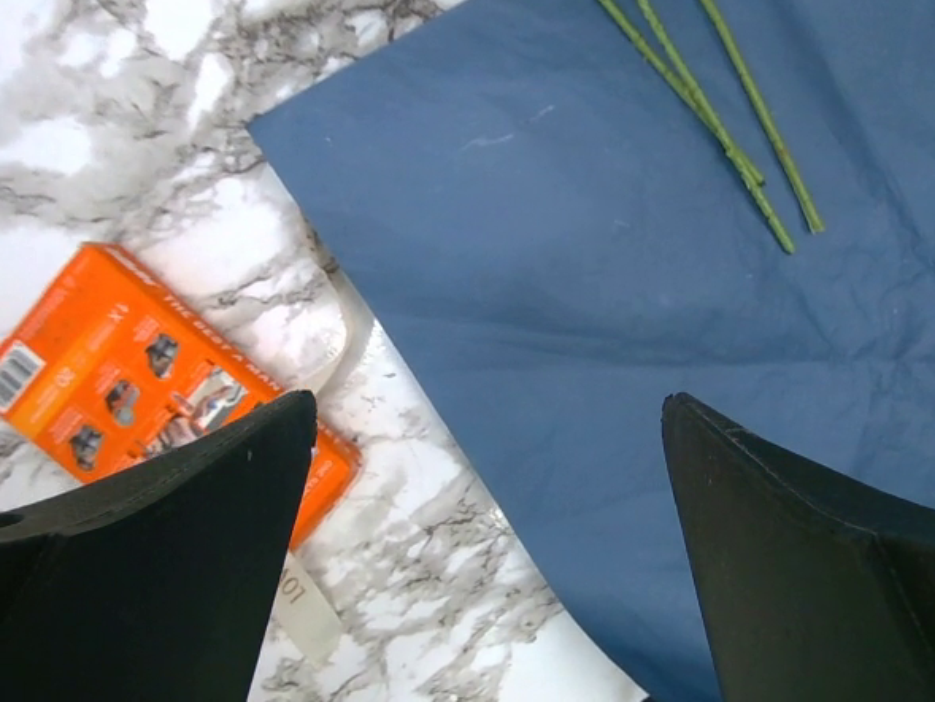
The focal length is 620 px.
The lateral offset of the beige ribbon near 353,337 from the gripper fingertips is 3 inches to the left.
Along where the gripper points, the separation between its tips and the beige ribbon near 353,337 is 5 inches.
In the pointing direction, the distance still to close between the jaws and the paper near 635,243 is 6 inches.
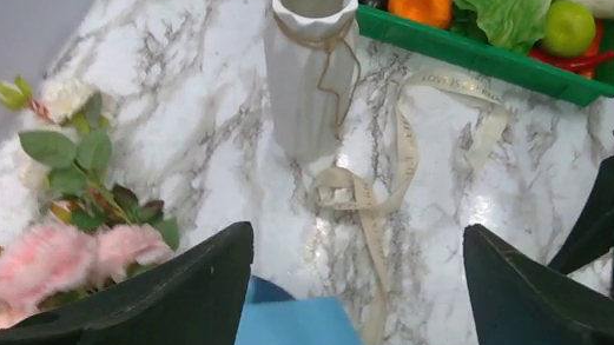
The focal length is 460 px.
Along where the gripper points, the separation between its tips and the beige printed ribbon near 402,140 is 12 inches.
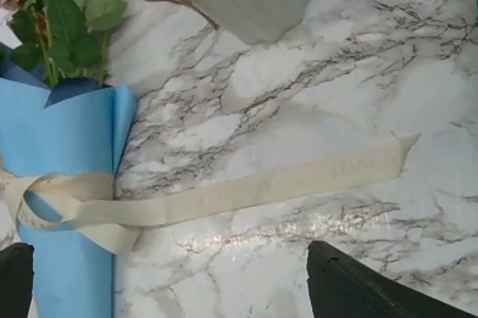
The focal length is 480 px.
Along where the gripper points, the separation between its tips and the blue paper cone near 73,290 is 5 inches.
